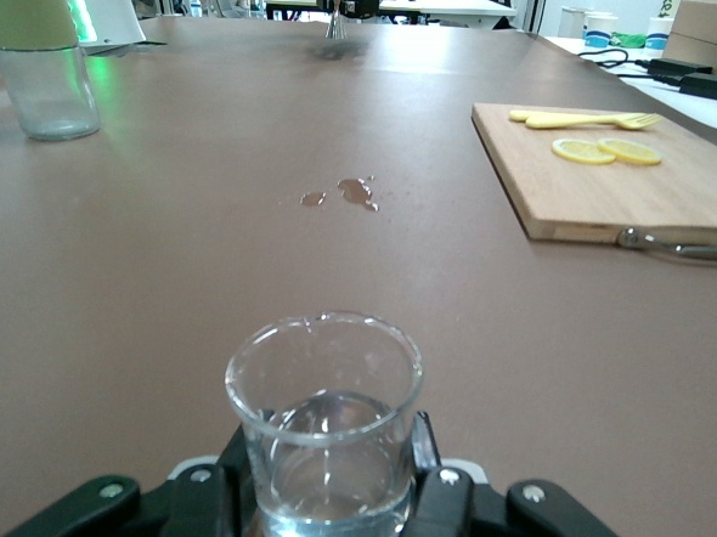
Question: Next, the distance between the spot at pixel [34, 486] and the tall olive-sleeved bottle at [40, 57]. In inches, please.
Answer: 16.7in

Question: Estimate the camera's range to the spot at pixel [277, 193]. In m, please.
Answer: 0.381m

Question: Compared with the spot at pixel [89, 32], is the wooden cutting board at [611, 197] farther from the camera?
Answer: No

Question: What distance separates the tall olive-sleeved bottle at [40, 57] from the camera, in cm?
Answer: 43.7cm

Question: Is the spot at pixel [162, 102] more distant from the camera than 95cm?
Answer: No

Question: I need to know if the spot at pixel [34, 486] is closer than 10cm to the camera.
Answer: No

